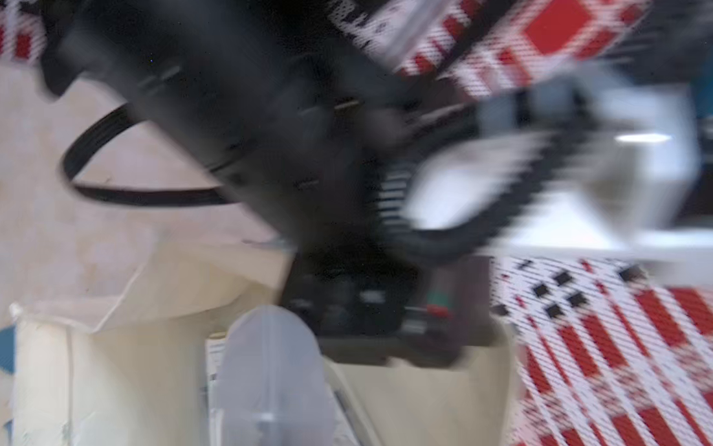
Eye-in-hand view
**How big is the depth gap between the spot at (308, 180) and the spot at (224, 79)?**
0.023 m.

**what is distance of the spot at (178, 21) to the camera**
0.104 m.

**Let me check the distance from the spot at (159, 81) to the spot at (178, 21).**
0.016 m.

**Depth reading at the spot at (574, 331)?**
0.647 m.

